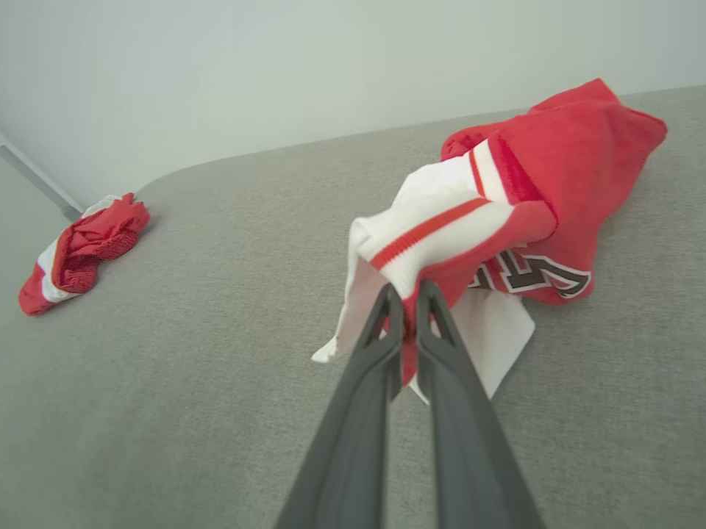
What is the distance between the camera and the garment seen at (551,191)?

5.9 in.

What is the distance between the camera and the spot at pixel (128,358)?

12.7 in.

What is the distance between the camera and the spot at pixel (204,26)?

22.8 in.

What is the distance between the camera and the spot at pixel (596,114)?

6.2 in.

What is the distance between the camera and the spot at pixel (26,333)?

17.2 in.

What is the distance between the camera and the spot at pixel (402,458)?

7.1 in.

